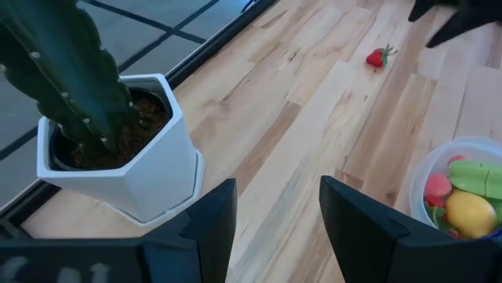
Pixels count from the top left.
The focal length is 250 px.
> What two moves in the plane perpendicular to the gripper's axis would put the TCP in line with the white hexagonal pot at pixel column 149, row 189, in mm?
The sideways and vertical offset from the gripper's axis to the white hexagonal pot at pixel column 149, row 189 is 113 millimetres to the left and 72 millimetres down.
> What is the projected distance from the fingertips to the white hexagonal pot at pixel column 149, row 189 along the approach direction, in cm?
The gripper's remaining advance to be level with the white hexagonal pot at pixel column 149, row 189 is 12.3 centimetres.
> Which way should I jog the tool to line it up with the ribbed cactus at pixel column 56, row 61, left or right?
From the hand's current position, the ribbed cactus at pixel column 56, row 61 is to the left.
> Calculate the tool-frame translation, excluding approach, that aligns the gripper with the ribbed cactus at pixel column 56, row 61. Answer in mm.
Aligning the claw with the ribbed cactus at pixel column 56, row 61 in gripper coordinates takes 139 millimetres to the left and 50 millimetres up.
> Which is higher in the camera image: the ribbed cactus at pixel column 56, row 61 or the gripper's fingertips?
The ribbed cactus at pixel column 56, row 61 is higher in the camera image.
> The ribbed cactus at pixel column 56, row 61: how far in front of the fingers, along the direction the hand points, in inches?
The remaining forward travel before the fingers are even with the ribbed cactus at pixel column 56, row 61 is 3.0 inches.
